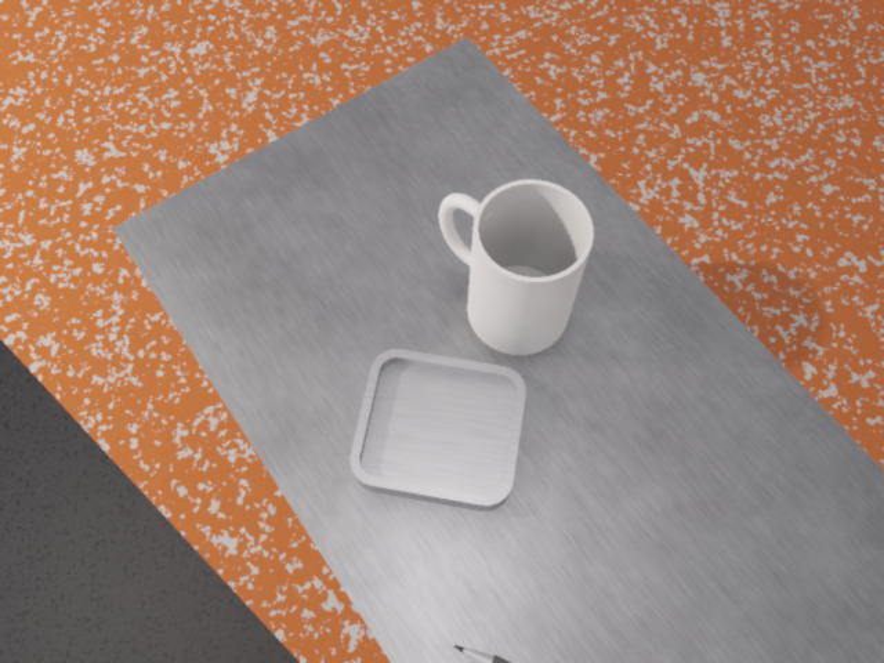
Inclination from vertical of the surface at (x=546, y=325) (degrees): 0
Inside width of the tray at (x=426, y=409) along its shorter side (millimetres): 87
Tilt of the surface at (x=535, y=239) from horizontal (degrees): 90
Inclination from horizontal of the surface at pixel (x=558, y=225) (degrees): 90
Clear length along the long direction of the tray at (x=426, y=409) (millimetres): 97
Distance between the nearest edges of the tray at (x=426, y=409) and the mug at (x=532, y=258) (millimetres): 18
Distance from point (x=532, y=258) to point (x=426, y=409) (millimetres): 139
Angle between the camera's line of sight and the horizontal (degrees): 65
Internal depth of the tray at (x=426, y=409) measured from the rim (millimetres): 11
